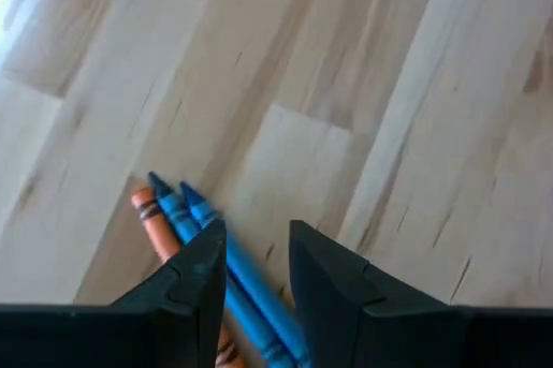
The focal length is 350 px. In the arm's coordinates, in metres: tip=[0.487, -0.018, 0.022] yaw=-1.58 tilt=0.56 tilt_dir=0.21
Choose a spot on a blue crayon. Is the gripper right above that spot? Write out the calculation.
Blue crayon: at (265, 299)
Spot straight below the gripper: (264, 240)
Offset right in the image ~ 0.000 m
Offset up in the image ~ -0.022 m
Image right, in the arm's axes = (cos(yaw), sin(yaw)) = (cos(-1.58), sin(-1.58)) = (-0.009, -1.000)
Image up, in the arm's axes = (-sin(yaw), cos(yaw)) = (1.000, -0.009)
Move = offset right * image right + offset up * image up = 0.000 * (-0.009, -1.000) + (-0.022) * (1.000, -0.009) = (-0.022, 0.000) m
New position = tip + move = (0.487, -0.018) + (-0.022, 0.000) = (0.465, -0.018) m
Distance to move = sqrt((-0.022)**2 + 0.000**2) = 0.022 m
Lined up (within 0.02 m)? 0.022 >= 0.02, so no
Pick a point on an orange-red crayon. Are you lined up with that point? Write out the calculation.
Orange-red crayon: at (160, 234)
Spot straight below the gripper: (264, 240)
Offset right in the image ~ -0.040 m
Offset up in the image ~ 0.003 m
Image right, in the arm's axes = (cos(yaw), sin(yaw)) = (cos(-1.58), sin(-1.58)) = (-0.009, -1.000)
Image up, in the arm's axes = (-sin(yaw), cos(yaw)) = (1.000, -0.009)
Move = offset right * image right + offset up * image up = -0.040 * (-0.009, -1.000) + 0.003 * (1.000, -0.009) = (0.003, 0.040) m
New position = tip + move = (0.487, -0.018) + (0.003, 0.040) = (0.490, 0.022) m
Distance to move = sqrt(0.003**2 + 0.040**2) = 0.040 m
Lined up (within 0.02 m)? 0.040 >= 0.02, so no
